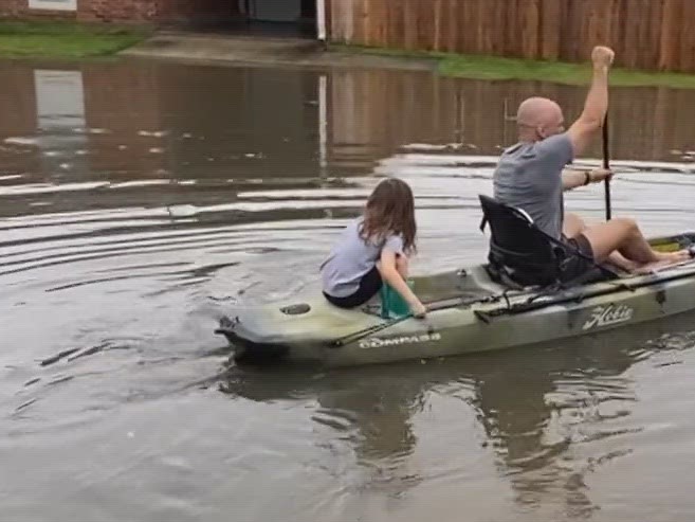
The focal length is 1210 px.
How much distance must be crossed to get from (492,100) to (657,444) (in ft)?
40.9

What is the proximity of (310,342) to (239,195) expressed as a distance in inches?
172

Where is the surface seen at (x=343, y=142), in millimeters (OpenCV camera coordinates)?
(-9, -1278, 13324)

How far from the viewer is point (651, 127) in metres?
15.0

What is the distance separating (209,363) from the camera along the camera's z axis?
21.0 ft

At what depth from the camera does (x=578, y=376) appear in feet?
20.4

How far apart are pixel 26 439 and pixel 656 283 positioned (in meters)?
3.52

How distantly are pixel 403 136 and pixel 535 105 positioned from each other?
23.8 feet

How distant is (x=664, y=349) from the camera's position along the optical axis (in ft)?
21.8

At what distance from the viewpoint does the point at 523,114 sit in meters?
6.69

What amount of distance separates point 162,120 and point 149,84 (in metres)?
3.47

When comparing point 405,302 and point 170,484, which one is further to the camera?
point 405,302

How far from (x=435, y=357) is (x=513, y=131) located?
857 centimetres

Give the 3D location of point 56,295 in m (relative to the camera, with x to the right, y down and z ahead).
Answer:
(-1.63, 0.21, 7.42)

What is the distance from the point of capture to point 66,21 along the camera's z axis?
24.1 meters

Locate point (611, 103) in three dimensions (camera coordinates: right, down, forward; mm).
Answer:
(3884, -2338, 17487)

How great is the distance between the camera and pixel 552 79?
19.8 meters

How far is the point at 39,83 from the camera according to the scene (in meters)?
17.5

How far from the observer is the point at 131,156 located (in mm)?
12032

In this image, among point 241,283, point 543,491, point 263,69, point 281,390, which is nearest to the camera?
point 543,491

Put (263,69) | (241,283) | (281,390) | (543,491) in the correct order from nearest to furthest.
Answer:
(543,491) → (281,390) → (241,283) → (263,69)

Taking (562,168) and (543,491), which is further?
(562,168)
